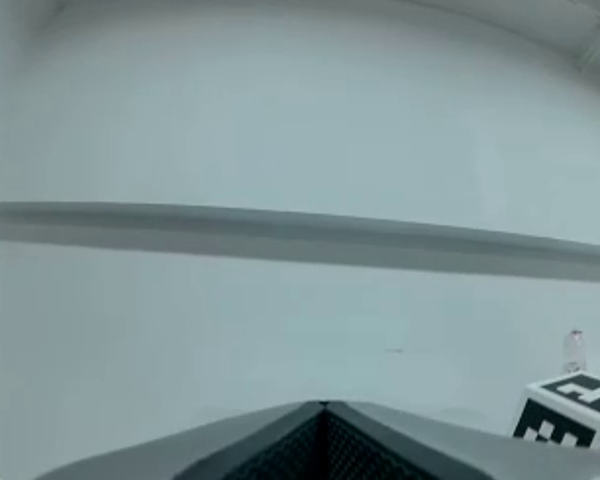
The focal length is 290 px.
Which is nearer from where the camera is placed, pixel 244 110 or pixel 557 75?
pixel 244 110

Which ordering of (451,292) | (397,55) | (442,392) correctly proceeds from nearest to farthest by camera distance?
(442,392)
(451,292)
(397,55)

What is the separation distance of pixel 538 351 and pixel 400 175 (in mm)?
1030

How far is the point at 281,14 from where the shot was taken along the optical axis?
1408mm

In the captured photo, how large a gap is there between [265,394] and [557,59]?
2732 mm

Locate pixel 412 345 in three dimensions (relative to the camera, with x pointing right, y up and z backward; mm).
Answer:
(444, -420, -1076)

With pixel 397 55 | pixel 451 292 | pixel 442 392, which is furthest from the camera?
pixel 397 55

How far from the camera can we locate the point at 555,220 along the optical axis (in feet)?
3.626

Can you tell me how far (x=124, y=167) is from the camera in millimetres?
1116

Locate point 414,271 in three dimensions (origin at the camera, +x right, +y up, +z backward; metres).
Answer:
(0.475, -0.129, -1.166)

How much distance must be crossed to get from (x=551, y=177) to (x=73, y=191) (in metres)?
2.202

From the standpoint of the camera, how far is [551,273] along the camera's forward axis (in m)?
1.171

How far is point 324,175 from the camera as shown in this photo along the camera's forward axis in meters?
1.122

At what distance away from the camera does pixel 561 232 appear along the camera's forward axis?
1.089 meters

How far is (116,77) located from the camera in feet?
4.142

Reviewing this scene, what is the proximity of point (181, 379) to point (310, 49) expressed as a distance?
1577 millimetres

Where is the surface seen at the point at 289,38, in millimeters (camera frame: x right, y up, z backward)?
(-65, 1028, -1349)

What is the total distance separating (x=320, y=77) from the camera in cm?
127.2

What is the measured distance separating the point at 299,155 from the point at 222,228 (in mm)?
428

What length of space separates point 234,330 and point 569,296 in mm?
1601

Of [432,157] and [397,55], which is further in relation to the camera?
[397,55]

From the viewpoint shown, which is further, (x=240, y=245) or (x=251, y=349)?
(x=240, y=245)

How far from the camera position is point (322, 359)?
41.66 inches
